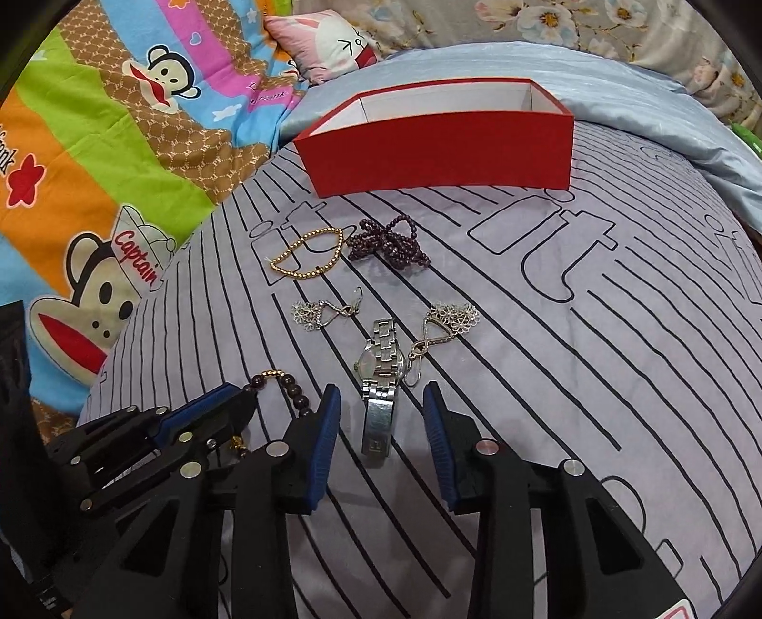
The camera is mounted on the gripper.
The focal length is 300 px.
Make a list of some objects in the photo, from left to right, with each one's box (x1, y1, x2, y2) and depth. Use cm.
- dark brown beaded bracelet: [250, 369, 311, 417]; 14.3 cm
- silver chain earring: [291, 287, 363, 331]; 17.8 cm
- red box: [294, 78, 574, 198]; 16.4 cm
- dark brown beaded bracelet: [346, 214, 430, 270]; 17.6 cm
- silver wristwatch: [355, 319, 406, 457]; 13.5 cm
- silver chain earring: [405, 303, 481, 387]; 14.9 cm

